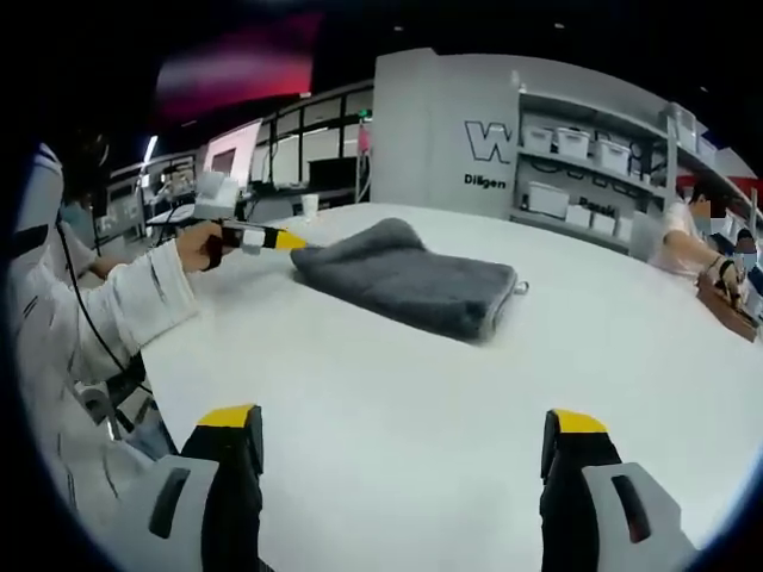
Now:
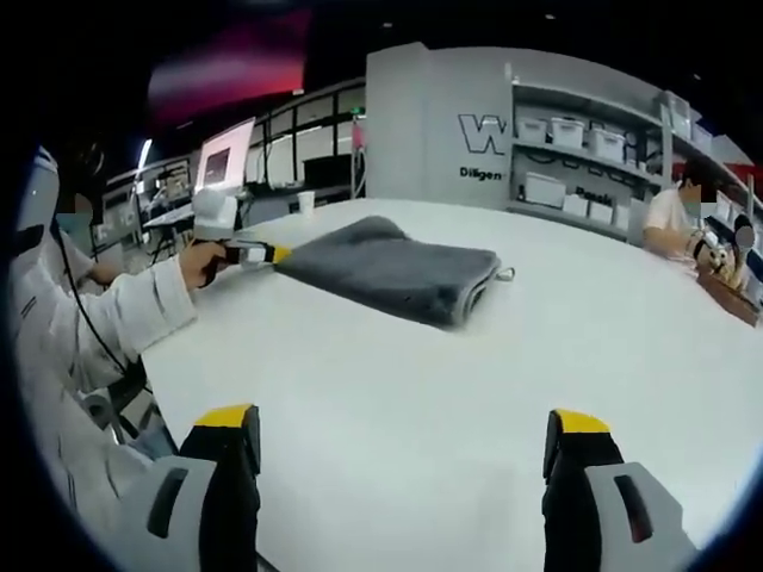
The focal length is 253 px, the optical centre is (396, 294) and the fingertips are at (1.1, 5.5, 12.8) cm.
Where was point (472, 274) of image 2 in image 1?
[496, 290]
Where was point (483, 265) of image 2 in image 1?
[501, 279]
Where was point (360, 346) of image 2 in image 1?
[372, 355]
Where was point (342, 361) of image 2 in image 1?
[353, 369]
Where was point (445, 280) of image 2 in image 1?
[469, 295]
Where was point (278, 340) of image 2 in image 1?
[287, 344]
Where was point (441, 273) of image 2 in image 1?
[463, 287]
